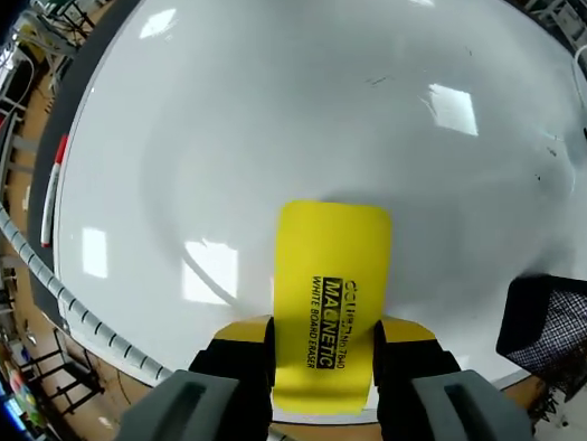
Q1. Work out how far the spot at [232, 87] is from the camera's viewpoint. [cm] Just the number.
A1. 15.7

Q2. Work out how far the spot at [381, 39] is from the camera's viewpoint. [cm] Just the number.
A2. 14.9

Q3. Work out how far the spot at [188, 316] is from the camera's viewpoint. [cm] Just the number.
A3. 15.0

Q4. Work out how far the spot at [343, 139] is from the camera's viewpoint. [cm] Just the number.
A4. 14.7

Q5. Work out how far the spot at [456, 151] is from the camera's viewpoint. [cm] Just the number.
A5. 13.9

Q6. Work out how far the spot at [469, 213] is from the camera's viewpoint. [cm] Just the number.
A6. 13.6

